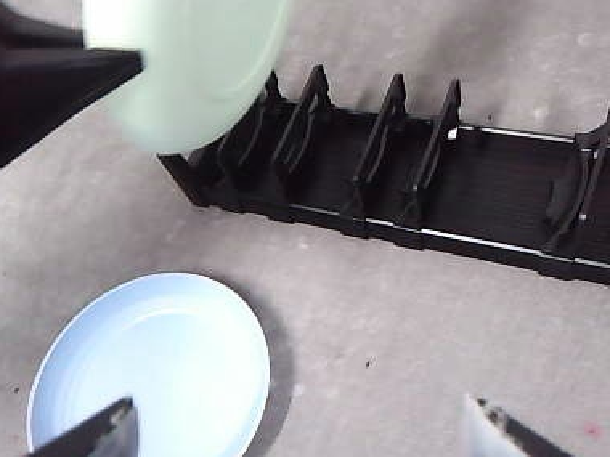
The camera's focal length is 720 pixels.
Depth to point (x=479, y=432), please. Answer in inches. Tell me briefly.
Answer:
4.9 in, roughly.
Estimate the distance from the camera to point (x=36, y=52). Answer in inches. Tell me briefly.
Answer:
15.5 in or so.
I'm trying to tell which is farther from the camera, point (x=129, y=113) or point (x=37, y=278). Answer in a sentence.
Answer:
Point (x=37, y=278) is further away.
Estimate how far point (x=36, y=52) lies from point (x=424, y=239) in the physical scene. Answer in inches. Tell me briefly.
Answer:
Just about 12.0 in.
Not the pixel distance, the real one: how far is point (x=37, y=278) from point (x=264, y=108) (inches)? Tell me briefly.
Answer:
roughly 10.1 in
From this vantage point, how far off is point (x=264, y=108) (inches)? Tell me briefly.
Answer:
Roughly 25.4 in from the viewpoint.
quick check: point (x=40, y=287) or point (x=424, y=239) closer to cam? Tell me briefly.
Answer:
Should be point (x=424, y=239).
